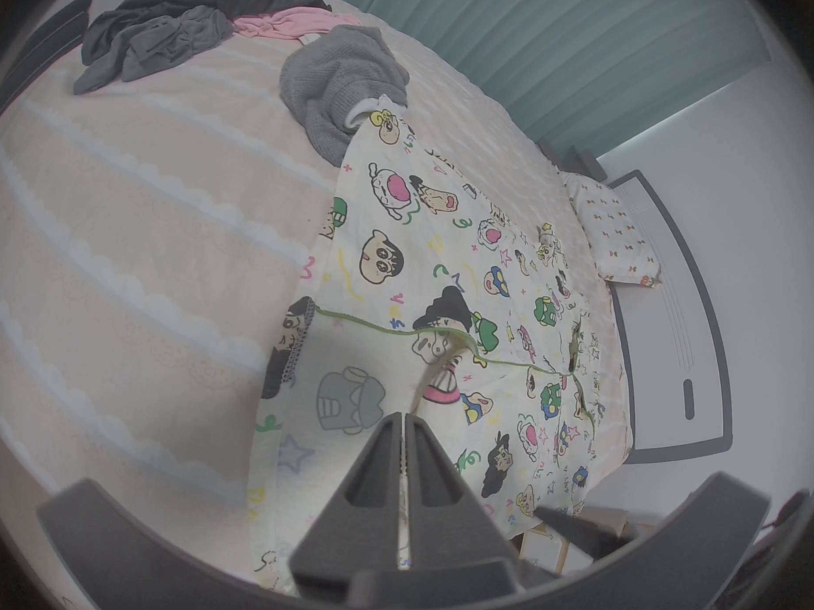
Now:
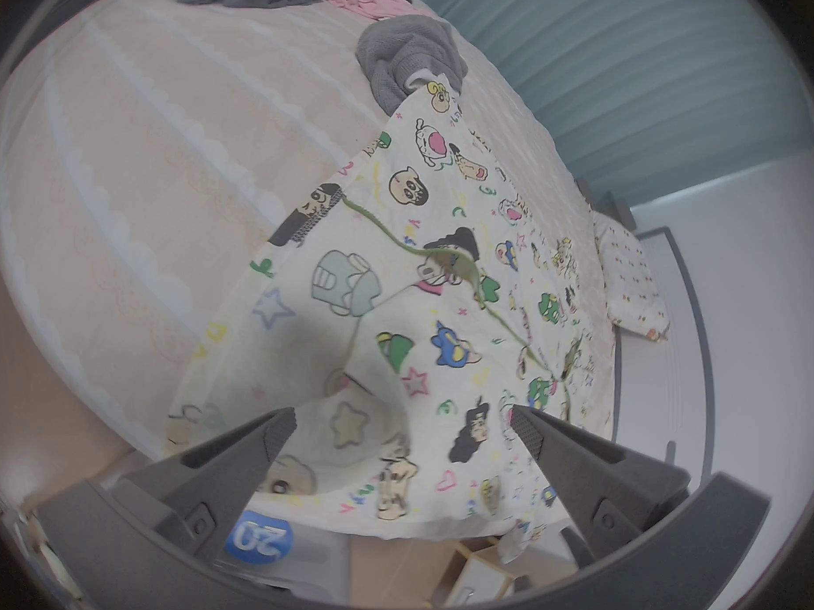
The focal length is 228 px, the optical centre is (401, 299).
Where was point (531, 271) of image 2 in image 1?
[520, 282]
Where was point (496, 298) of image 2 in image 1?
[495, 342]
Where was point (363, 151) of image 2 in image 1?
[320, 234]
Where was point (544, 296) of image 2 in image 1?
[538, 301]
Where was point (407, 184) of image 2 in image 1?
[378, 253]
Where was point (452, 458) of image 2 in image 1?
[485, 495]
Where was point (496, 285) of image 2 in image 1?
[492, 327]
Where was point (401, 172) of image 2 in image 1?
[367, 242]
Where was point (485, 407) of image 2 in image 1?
[505, 438]
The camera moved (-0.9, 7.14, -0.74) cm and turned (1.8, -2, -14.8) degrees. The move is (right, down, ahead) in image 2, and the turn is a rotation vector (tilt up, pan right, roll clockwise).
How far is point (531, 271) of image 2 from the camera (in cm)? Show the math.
In image 1: (520, 282)
Lens distortion: too large to triangulate
Depth by eye ~ 30.1 cm
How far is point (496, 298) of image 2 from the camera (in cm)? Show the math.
In image 1: (495, 342)
Lens distortion: small
Without the rotation = (495, 342) rotated by (-1.8, 2, 14.8) degrees = (490, 374)
Parallax in y = 374 - 298 = 76 px
Pixels from centre = 374 - 299 = 75 px
Depth = (focal length * move down - pixels from centre * move ahead) / parallax = (228 * 7.14 - 75 * (-0.74)) / 76 = (1627.92 - (-55.5)) / 76 = 1683.42 / 76 = 22.2 cm
